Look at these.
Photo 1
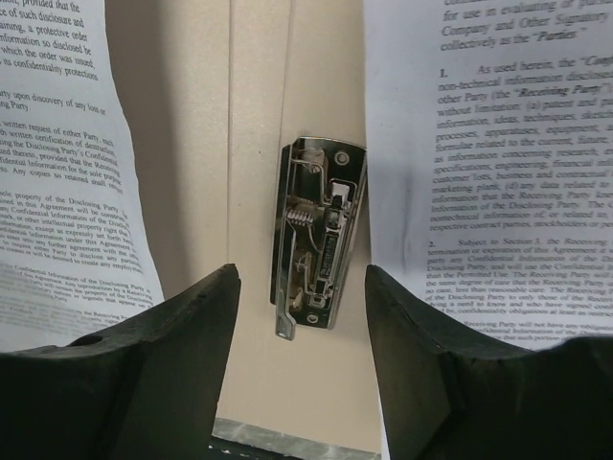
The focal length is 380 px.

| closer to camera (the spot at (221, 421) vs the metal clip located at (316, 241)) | metal clip located at (316, 241) |
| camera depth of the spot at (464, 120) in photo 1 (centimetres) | 13.5 |
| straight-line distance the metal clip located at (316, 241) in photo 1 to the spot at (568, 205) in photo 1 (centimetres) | 10.2 |
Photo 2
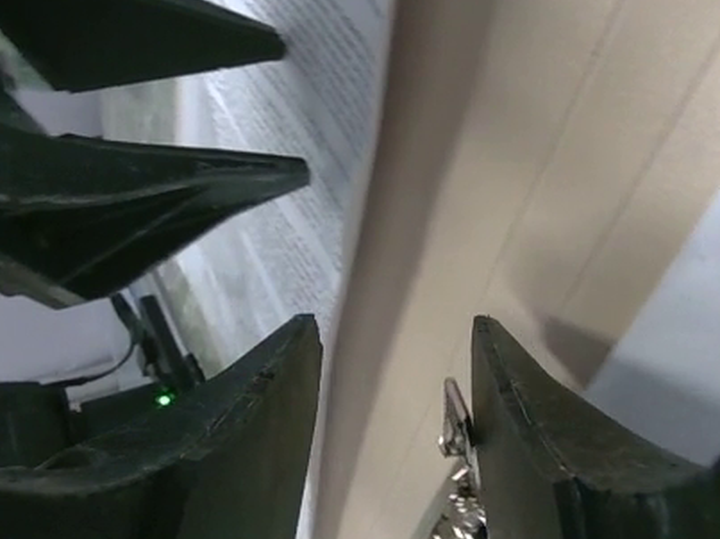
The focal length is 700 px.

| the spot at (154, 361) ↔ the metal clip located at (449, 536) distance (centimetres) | 38.3 |
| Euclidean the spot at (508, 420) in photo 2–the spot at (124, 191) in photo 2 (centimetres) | 12.2 |
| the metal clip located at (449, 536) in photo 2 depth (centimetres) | 18.9 |
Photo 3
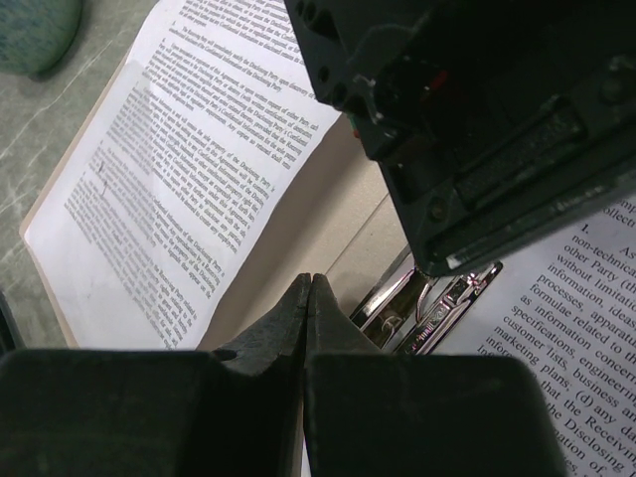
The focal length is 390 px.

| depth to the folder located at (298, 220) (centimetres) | 18.0 |
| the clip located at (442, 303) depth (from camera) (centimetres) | 14.0 |
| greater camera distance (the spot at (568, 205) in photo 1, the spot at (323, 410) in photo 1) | spot at (323, 410) in photo 1 |
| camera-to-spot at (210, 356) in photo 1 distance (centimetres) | 11.0 |
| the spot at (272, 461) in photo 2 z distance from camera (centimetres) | 10.8 |
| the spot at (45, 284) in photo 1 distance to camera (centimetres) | 20.9 |
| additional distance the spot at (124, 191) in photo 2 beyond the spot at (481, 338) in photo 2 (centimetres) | 4.8 |
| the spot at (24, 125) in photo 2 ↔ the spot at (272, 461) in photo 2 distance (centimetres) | 14.3 |
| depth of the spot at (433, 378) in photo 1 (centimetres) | 6.4 |
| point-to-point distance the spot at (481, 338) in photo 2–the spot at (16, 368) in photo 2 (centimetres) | 73.4 |
